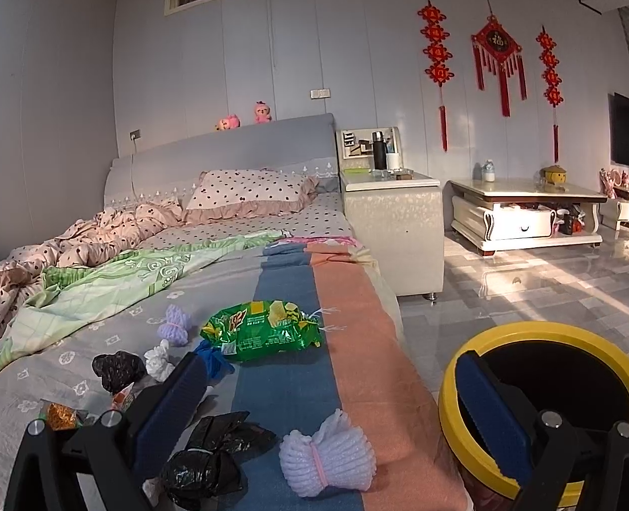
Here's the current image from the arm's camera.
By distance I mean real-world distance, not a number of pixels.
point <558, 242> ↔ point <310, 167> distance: 1948 mm
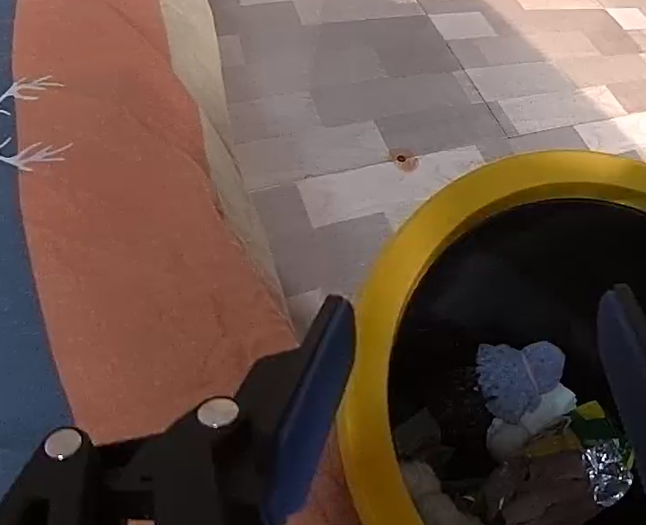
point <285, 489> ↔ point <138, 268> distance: 197 mm
